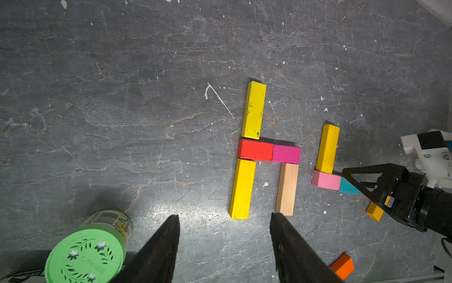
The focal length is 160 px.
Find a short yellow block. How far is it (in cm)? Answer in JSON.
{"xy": [330, 134], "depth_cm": 31.7}
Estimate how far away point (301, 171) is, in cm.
31.3
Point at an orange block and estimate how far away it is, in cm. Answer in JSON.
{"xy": [342, 267], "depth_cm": 32.6}
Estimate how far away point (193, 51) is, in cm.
24.8
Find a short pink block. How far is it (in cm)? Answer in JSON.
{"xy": [324, 180], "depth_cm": 31.1}
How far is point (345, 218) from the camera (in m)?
0.347
